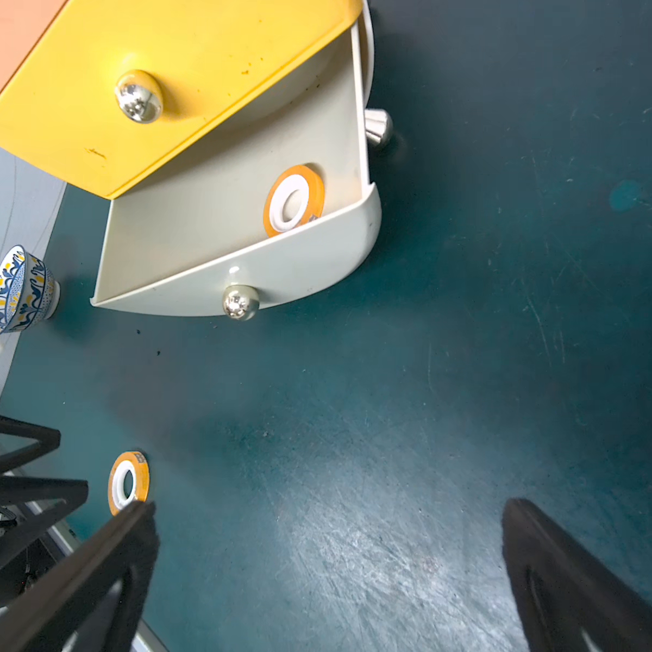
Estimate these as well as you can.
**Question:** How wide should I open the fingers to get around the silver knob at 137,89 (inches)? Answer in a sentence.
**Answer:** To grasp the silver knob at 137,89, the gripper must open about 0.9 in.

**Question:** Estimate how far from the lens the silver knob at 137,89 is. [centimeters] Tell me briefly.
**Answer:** The silver knob at 137,89 sits 18.6 cm from the camera.

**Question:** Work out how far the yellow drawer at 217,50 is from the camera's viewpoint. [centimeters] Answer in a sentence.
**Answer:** From the lens, the yellow drawer at 217,50 is about 18.3 cm away.

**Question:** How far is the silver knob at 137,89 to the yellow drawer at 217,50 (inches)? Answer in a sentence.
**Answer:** The estimated distance from the yellow drawer at 217,50 to the silver knob at 137,89 is 1.8 in.

